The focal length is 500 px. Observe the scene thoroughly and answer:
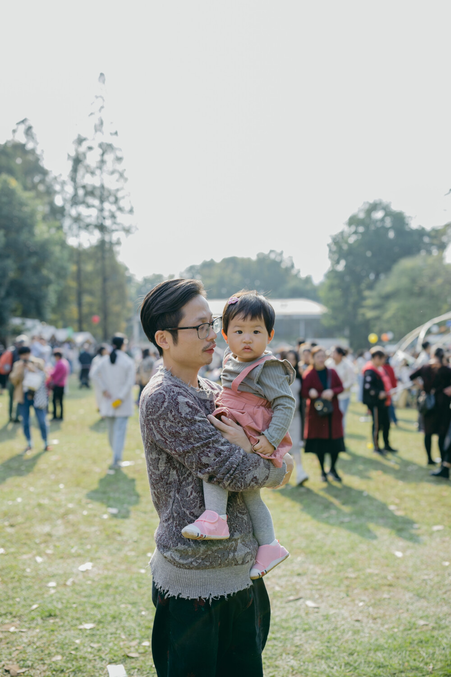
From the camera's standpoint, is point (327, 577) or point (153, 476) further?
point (327, 577)

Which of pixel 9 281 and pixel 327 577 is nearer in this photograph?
pixel 327 577

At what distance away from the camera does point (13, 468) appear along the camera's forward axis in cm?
827

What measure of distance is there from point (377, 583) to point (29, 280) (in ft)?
86.3

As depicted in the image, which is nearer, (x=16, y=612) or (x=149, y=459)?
(x=149, y=459)

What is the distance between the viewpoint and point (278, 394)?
2.02 meters

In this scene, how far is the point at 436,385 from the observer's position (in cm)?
875

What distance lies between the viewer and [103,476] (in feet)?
26.2

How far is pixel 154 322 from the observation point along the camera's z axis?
2.01m

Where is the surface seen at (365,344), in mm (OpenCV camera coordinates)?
(14682, 638, 52000)

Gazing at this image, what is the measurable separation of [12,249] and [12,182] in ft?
12.4

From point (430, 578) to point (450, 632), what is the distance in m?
0.91

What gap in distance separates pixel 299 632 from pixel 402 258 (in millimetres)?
50232

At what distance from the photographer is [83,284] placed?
137 ft

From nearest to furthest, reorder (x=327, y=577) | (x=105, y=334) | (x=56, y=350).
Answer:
(x=327, y=577), (x=56, y=350), (x=105, y=334)

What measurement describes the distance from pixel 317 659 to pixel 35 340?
15.6 m

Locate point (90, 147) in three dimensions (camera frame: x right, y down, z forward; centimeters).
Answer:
(-893, -1264, 3291)

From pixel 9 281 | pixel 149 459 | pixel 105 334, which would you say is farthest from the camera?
pixel 105 334

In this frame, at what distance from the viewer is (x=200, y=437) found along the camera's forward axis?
69.2 inches

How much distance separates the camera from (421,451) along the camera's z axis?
10469 mm

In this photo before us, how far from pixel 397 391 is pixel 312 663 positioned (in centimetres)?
1456

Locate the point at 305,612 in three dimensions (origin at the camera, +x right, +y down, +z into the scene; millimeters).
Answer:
(651, 2229, 4035)

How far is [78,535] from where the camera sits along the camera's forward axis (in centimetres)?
557
